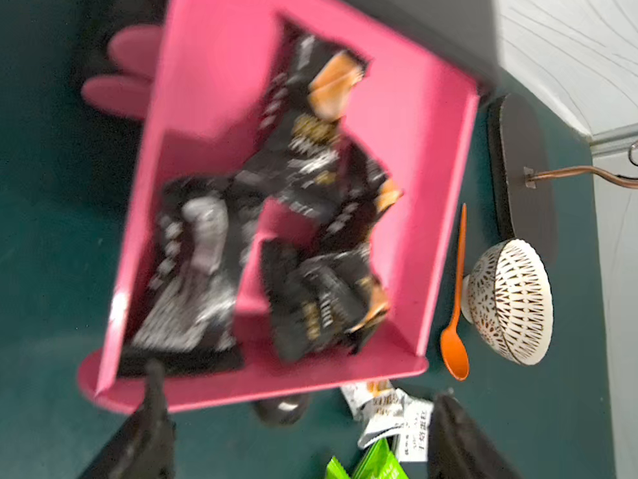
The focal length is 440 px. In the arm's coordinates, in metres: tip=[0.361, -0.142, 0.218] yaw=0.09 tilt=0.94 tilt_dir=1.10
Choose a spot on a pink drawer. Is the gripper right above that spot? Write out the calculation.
Pink drawer: at (220, 66)
Spot straight below the gripper: (165, 376)
Gap right in the image ≈ 0.007 m
Gap up in the image ≈ 0.116 m
Image right, in the arm's axes = (cos(yaw), sin(yaw)) = (cos(0.09), sin(0.09)) = (0.996, 0.090)
Image up, in the arm's axes = (-sin(yaw), cos(yaw)) = (-0.090, 0.996)
Move = gap right × image right + gap up × image up = 0.007 × (0.996, 0.090) + 0.116 × (-0.090, 0.996) = (-0.003, 0.116) m
Target = tip + move = (0.361, -0.142) + (-0.003, 0.116) = (0.358, -0.026) m
Distance to move = √((-0.003)² + 0.116²) = 0.116 m
Lined up (within 0.02 m)? 0.116 ≥ 0.02, so no
